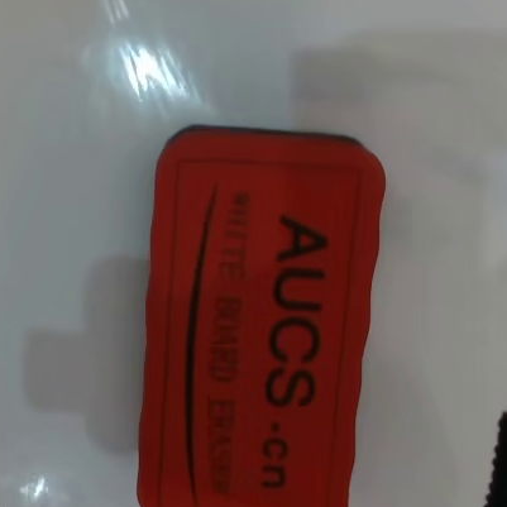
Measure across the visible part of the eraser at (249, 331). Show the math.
Real span ≈ 5.4 cm
Edge pixels: (147, 323), (365, 341)
Span in pixels = √((365 - 147)² + (341 - 323)²) = 219 px
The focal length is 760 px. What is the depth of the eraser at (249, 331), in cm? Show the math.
Distance = focal length · real span / span in pixels = 760 · 5.4 / 219 = 18.7 cm
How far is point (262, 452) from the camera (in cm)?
19.5
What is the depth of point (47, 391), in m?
0.21
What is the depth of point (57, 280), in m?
0.21
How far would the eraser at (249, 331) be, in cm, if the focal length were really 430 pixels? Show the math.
Distance = focal length · real span / span in pixels = 430 · 5.4 / 219 = 10.6 cm
